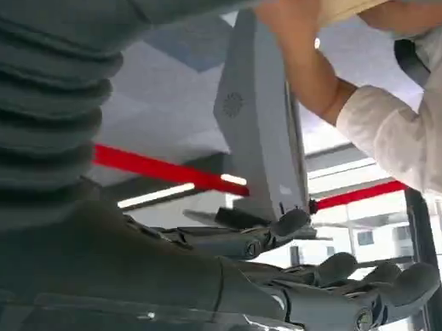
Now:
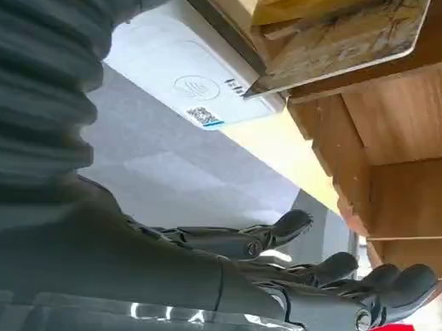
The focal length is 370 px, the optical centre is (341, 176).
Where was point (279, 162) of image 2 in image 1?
out of view
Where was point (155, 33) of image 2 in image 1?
out of view
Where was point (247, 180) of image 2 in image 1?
[177, 98]
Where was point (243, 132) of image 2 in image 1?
out of view
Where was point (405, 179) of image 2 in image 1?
out of view
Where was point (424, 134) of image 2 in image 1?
out of view
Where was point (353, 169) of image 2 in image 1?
out of view
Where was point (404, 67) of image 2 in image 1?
out of view
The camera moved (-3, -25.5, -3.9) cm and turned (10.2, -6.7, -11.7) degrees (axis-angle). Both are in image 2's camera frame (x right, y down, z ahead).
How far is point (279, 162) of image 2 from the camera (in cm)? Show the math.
Same point in image 1: out of view, so can't triangulate
Depth: about 42.8 cm
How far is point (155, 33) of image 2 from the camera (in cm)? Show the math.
Same point in image 1: out of view, so can't triangulate
Depth: about 21.1 cm
